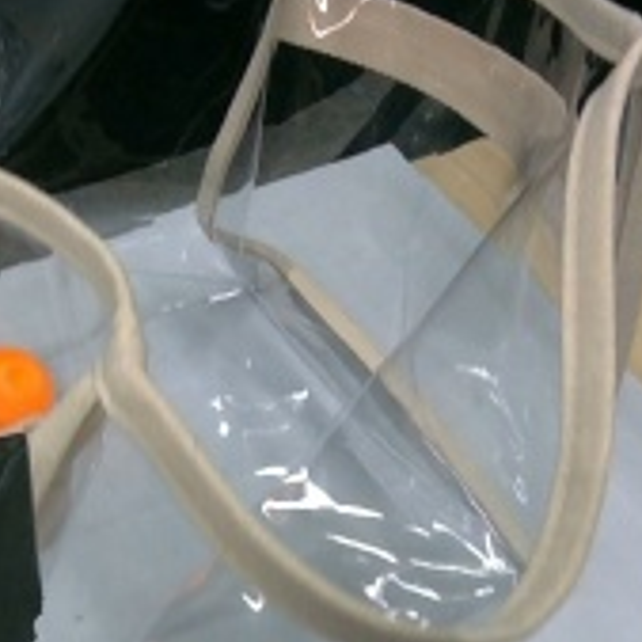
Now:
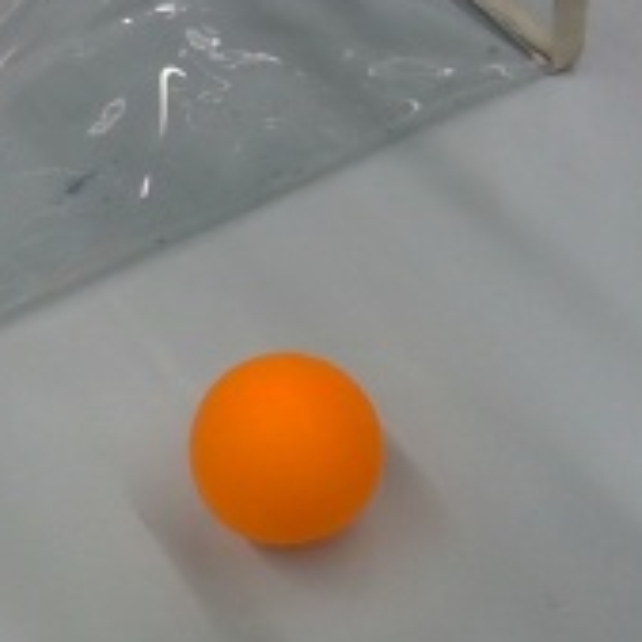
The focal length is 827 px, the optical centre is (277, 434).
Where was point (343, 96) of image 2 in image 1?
[365, 605]
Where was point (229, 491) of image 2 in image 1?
out of view
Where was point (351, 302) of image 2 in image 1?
out of view
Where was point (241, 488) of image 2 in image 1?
out of view
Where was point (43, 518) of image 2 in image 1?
out of view
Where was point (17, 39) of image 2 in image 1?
[106, 516]
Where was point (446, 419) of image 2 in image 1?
out of view
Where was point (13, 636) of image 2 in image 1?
out of view
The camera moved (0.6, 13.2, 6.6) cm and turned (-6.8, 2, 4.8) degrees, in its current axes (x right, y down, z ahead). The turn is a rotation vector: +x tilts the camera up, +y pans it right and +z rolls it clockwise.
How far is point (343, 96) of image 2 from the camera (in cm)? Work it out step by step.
Match in image 1: (365, 605)
Lens distortion: small
Without the rotation = (365, 605) rotated by (6.8, -2, -4.8) degrees = (344, 498)
Disparity in y = 498 - 96 = 402 px
Pixels from centre = 498 - 434 = 64 px
Depth = (focal length · move down - pixels from centre · move ahead) / disparity = (827 · 13.2 - 64 · 6.6) / 402 = (10916.4 - 422.4) / 402 = 10494 / 402 = 26.1 cm
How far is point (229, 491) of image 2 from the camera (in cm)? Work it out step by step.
Match in image 1: out of view, so can't triangulate
Depth by eye ≈ 16.2 cm
